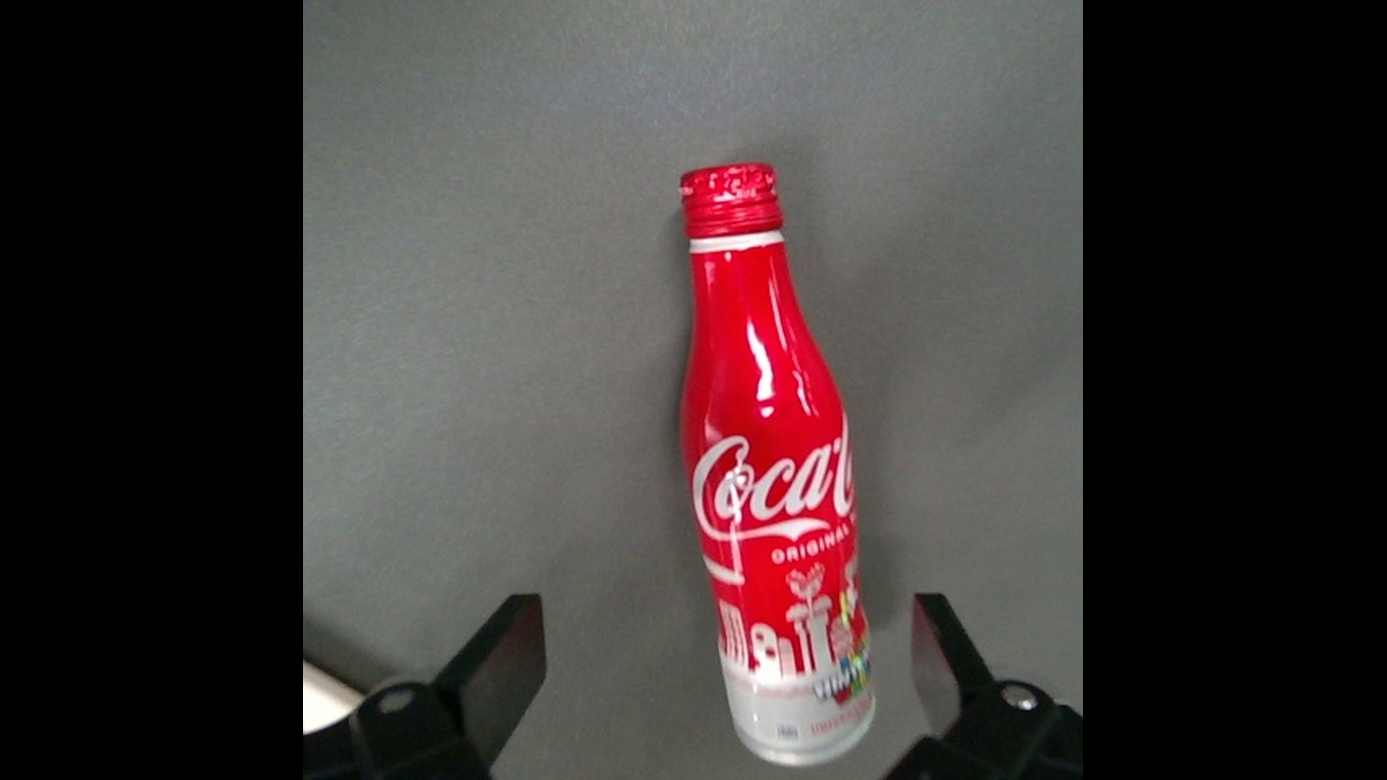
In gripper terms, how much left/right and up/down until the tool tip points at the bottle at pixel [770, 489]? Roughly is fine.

0 inches right, 1 inch up

